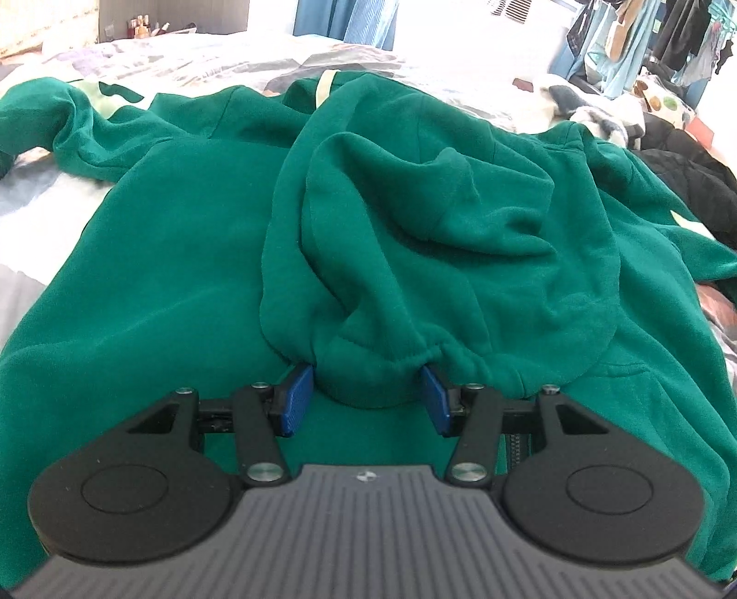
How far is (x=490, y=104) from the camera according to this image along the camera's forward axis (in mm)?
536

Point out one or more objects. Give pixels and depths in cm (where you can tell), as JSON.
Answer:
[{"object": "black jacket", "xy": [682, 184]}, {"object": "patchwork quilt", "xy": [28, 217]}, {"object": "hoodie", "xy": [194, 258], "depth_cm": 18.3}]

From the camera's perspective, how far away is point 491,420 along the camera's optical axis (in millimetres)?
81

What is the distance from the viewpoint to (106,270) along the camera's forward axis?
5.92 inches

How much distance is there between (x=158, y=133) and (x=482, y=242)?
301 millimetres

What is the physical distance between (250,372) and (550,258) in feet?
0.634

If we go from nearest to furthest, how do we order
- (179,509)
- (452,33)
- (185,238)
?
1. (179,509)
2. (185,238)
3. (452,33)

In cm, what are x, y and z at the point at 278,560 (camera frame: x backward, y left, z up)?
(-3.9, 1.3, -4.0)

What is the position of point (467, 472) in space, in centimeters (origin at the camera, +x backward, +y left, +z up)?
(-6.1, -2.0, -3.7)

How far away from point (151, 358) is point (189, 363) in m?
0.019

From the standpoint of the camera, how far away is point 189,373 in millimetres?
136

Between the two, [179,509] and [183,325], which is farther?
[183,325]

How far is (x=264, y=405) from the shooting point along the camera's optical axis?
3.90 inches

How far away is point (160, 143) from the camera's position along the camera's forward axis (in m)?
0.228

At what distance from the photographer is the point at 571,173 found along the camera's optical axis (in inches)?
10.86

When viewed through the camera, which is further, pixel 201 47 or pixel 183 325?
pixel 201 47

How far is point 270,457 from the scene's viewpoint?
0.216 ft

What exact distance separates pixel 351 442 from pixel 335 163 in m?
0.144
